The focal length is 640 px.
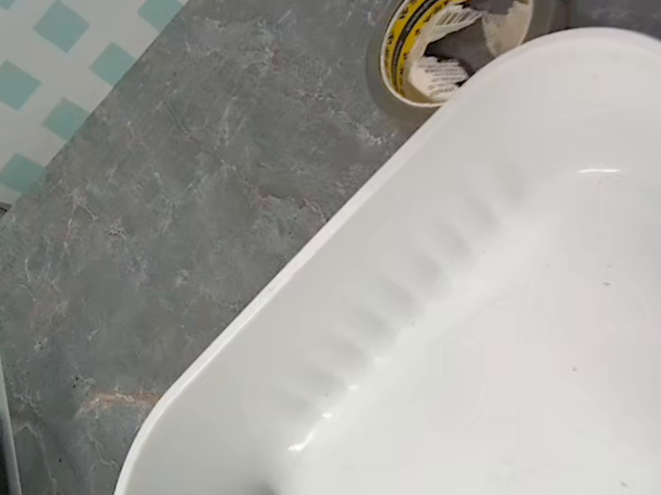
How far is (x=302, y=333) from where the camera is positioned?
25.8 cm

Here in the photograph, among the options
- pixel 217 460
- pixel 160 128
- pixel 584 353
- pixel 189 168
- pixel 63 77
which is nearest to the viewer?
pixel 584 353

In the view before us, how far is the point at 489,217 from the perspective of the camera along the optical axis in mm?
261

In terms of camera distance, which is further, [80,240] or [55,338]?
[80,240]

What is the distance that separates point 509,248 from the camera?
0.258 m

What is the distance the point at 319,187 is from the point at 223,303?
0.077 m

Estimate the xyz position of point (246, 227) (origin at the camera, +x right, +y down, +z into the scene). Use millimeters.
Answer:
(-44, -11, 366)

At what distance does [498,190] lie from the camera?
256mm

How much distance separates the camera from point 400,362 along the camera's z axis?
269 millimetres

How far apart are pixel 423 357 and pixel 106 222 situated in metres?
0.270

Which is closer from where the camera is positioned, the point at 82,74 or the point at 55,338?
the point at 55,338

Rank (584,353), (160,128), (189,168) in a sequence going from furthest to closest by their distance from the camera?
(160,128) → (189,168) → (584,353)

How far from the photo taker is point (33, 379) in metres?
0.428

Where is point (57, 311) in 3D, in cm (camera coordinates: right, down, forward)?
(-17.4, 3.7, 44.2)

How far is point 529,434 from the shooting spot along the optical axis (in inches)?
8.87

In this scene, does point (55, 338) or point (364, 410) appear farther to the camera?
point (55, 338)

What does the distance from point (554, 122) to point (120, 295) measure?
0.926 ft

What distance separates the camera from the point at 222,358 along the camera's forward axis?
245 millimetres

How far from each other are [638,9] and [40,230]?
423 millimetres

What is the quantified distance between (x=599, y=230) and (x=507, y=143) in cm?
4.8

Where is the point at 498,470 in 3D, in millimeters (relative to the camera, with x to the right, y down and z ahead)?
(62, 75, 227)

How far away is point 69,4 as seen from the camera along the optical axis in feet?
1.676

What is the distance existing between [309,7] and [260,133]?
0.087m
